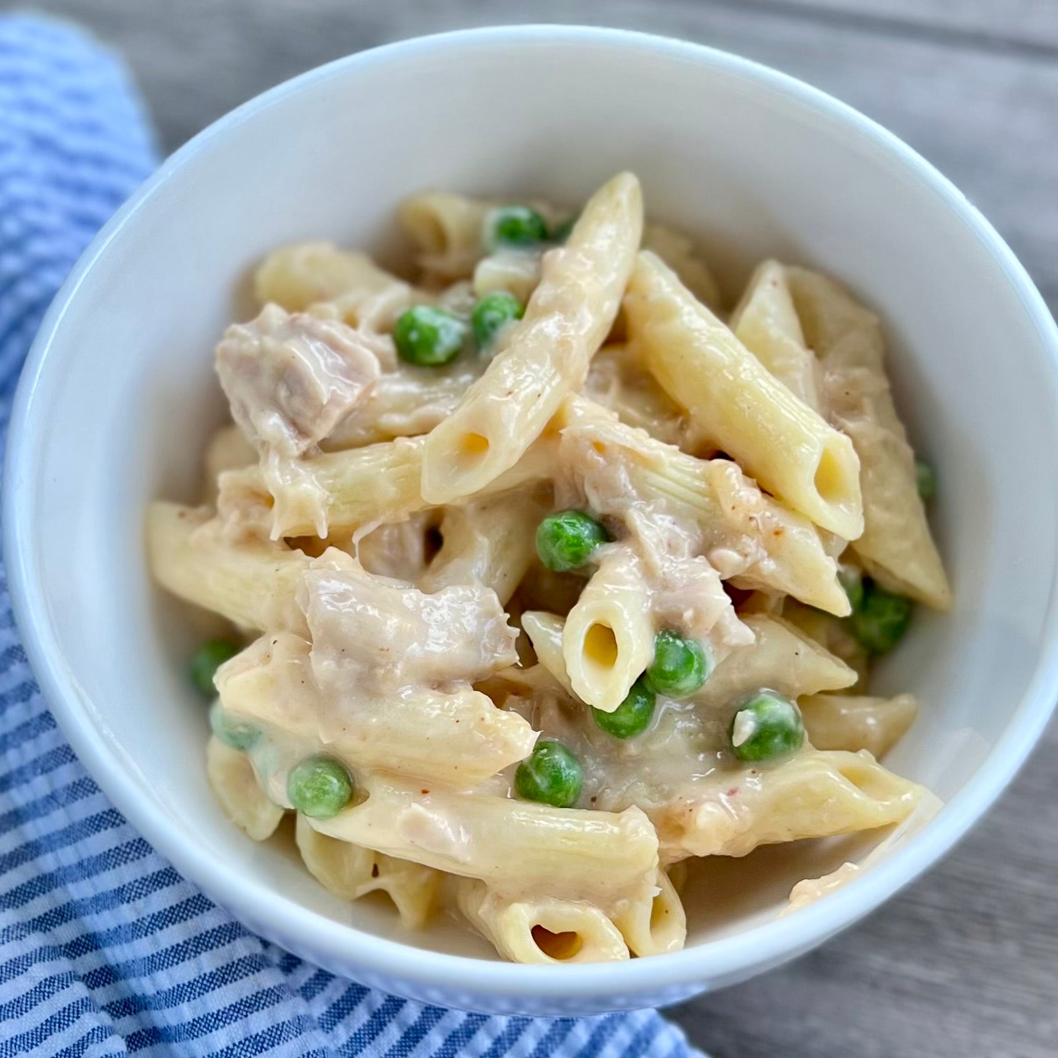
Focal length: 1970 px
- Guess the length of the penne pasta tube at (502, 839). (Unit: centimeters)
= 4.5
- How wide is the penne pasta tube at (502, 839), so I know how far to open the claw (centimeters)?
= 1.1
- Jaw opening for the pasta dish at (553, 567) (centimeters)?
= 10.9
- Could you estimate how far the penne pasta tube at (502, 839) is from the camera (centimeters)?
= 25.7
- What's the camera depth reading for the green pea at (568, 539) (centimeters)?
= 26.5
